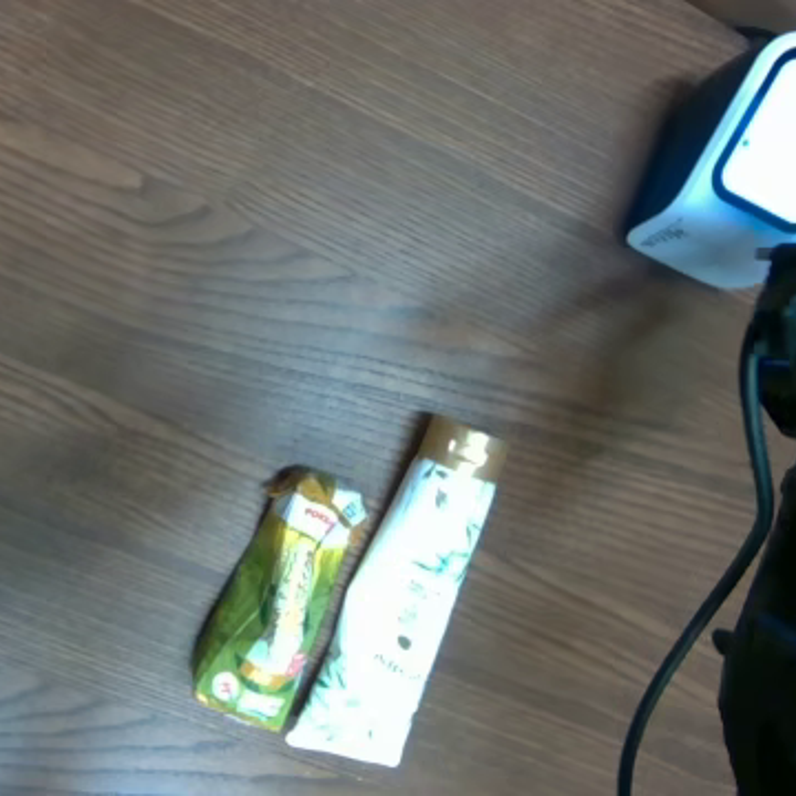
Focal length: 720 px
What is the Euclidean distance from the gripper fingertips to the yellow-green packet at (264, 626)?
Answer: About 30 cm
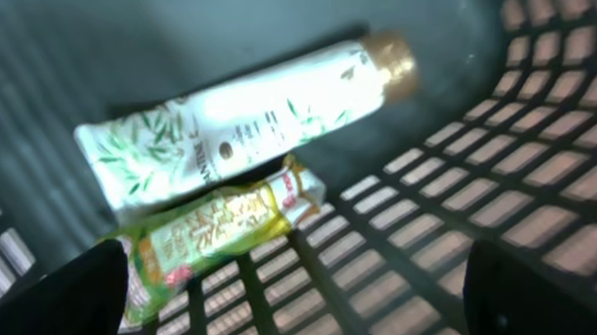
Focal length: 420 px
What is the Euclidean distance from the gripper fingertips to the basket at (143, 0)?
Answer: About 23 cm
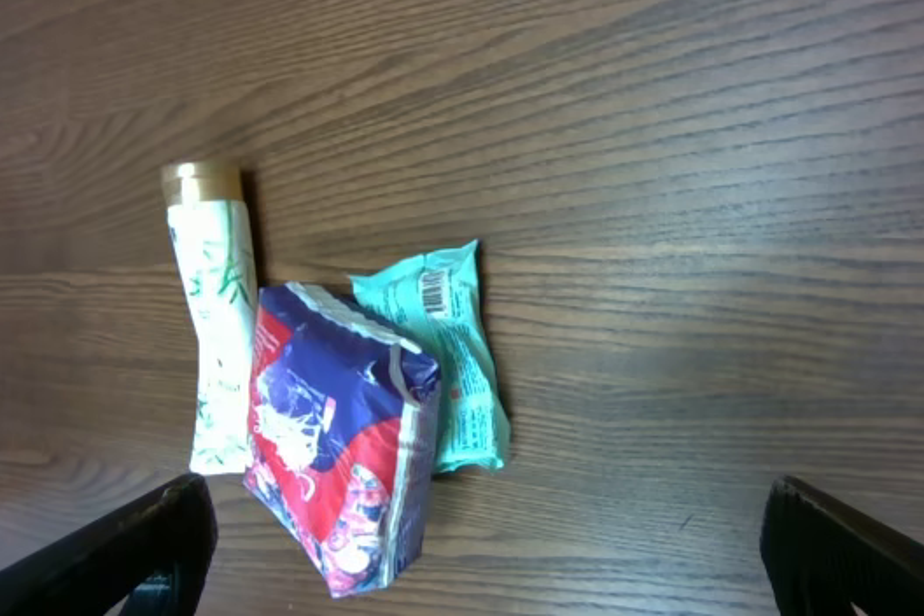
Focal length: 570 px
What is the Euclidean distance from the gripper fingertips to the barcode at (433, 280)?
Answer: About 22 cm
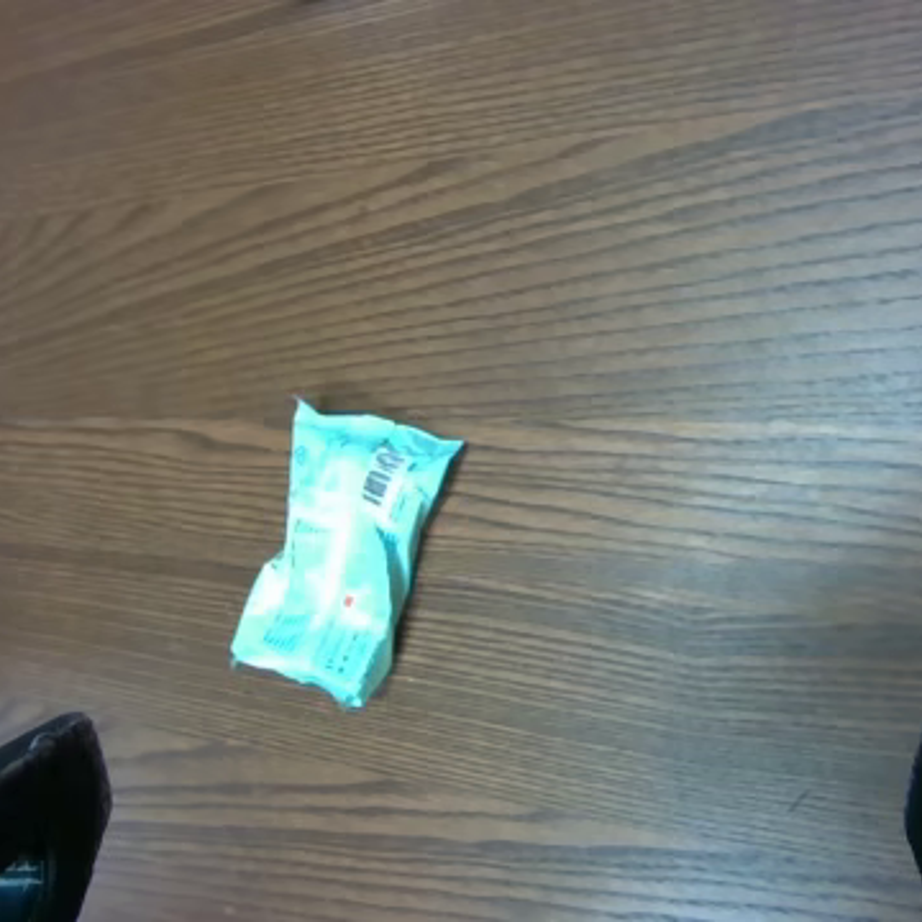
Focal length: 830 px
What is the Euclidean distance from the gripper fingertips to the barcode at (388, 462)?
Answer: About 28 cm
